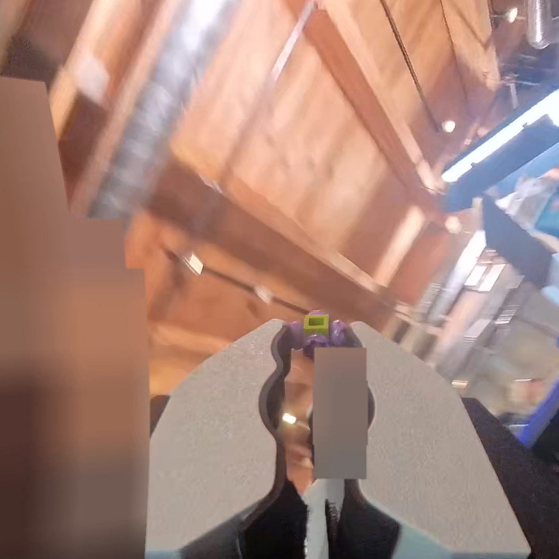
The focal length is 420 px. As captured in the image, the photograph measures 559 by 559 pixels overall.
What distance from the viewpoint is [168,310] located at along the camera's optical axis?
3393 millimetres

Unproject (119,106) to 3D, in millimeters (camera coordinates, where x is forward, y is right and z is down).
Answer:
(2018, -665, -701)

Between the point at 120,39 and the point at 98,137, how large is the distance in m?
0.507

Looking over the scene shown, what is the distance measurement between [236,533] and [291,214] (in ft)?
12.843

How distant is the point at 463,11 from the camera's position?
13.104 ft

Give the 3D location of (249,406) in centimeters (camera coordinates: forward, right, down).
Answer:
(8.9, -0.6, 2.8)

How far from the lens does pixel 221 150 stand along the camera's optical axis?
3.212 m

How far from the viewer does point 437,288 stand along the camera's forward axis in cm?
487.2

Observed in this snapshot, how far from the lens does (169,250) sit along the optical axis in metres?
3.201

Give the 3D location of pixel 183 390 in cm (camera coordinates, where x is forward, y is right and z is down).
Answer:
(9.6, -2.2, 2.6)

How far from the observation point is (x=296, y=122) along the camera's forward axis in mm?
3552

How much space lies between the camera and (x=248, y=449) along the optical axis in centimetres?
7.8

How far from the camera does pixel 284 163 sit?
3.633 metres

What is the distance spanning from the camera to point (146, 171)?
2.029m

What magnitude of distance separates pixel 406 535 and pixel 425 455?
0.060 ft
